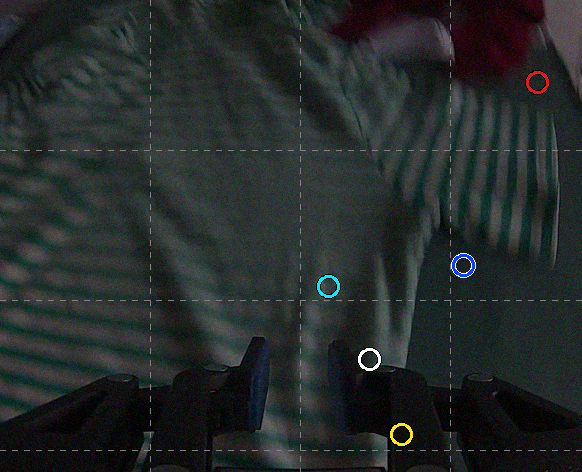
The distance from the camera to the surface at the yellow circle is 2.6 inches.
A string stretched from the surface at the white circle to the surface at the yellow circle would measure 8.7 inches.
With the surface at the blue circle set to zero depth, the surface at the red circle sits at 4.3 inches.
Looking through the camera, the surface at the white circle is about 11.0 inches away.
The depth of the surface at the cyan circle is 12.2 inches.
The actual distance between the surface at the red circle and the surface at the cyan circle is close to 13.6 inches.
